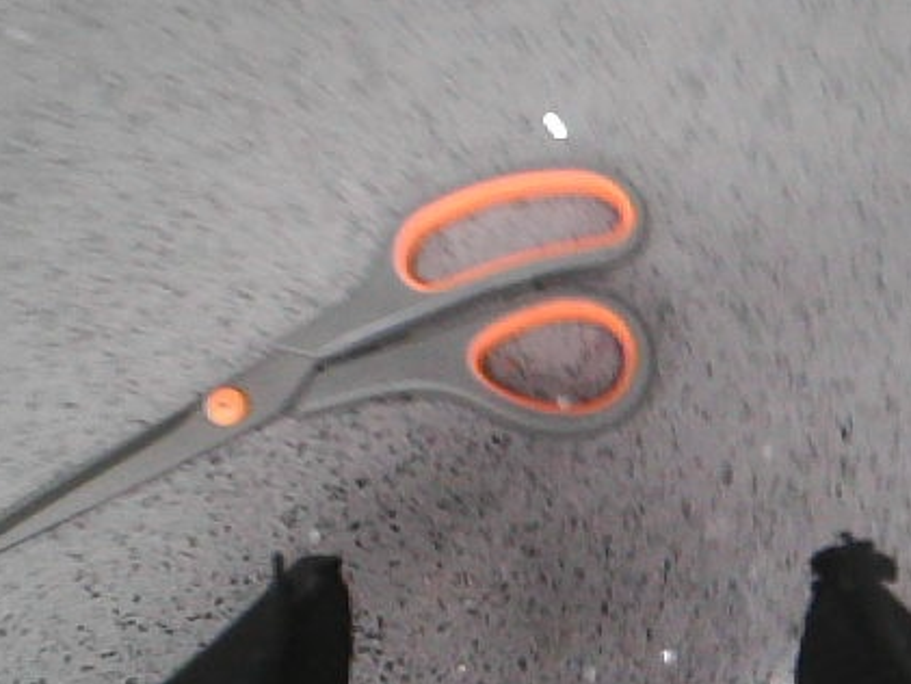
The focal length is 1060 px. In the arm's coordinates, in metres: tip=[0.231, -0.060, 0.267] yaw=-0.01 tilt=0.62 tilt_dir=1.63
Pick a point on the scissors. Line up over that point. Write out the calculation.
Scissors: pixel (394, 340)
Going straight down, the gripper lands at: (585, 624)
Gap right in the image ≈ -0.052 m
Gap up in the image ≈ 0.070 m
Image right, in the arm's axes = (cos(yaw), sin(yaw)) = (cos(-0.01), sin(-0.01)) = (1.000, -0.010)
Image up, in the arm's axes = (-sin(yaw), cos(yaw)) = (0.010, 1.000)
Move = gap right × image right + gap up × image up = -0.052 × (1.000, -0.010) + 0.070 × (0.010, 1.000) = (-0.051, 0.071) m
Goal = tip + move = (0.231, -0.060) + (-0.051, 0.071) = (0.180, 0.011) m
Length of the move = √((-0.051)² + 0.071²) = 0.087 m
Lined up before moving (within 0.02 m)? 0.087 ≥ 0.02, so no
